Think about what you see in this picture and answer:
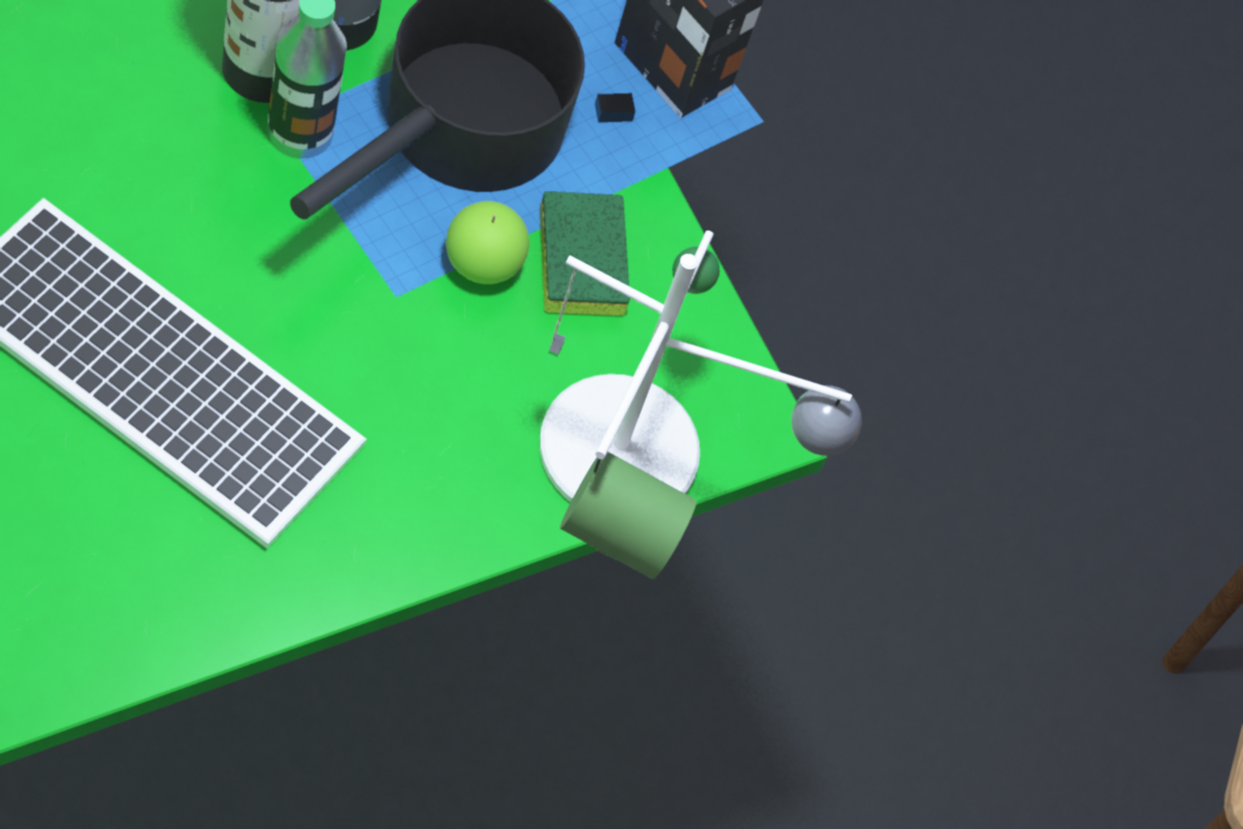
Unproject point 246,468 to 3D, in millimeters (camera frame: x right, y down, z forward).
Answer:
(-312, 45, 2304)

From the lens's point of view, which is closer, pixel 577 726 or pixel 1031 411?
pixel 577 726

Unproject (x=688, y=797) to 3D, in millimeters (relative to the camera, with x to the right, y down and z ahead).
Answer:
(75, 424, 3064)

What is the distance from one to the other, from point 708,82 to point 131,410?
622 millimetres

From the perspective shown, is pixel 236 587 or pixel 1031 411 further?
pixel 1031 411

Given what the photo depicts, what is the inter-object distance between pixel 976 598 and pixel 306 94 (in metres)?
1.20

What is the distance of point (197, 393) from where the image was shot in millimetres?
2329

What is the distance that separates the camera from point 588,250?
2.46 m

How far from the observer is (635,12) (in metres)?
2.54

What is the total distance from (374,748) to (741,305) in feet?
2.64

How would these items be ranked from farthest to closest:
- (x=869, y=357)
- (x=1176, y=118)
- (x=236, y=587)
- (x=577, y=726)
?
1. (x=1176, y=118)
2. (x=869, y=357)
3. (x=577, y=726)
4. (x=236, y=587)

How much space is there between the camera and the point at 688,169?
11.385ft

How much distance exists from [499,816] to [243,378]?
0.84 metres

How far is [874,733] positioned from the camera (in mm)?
3141

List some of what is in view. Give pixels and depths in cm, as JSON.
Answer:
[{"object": "block", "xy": [615, 108], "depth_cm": 254.7}, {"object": "bottle", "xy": [307, 81], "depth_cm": 237.7}]

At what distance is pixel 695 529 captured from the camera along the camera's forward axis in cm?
322.6

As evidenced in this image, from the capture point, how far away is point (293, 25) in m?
2.35

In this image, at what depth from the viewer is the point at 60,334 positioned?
7.667 ft
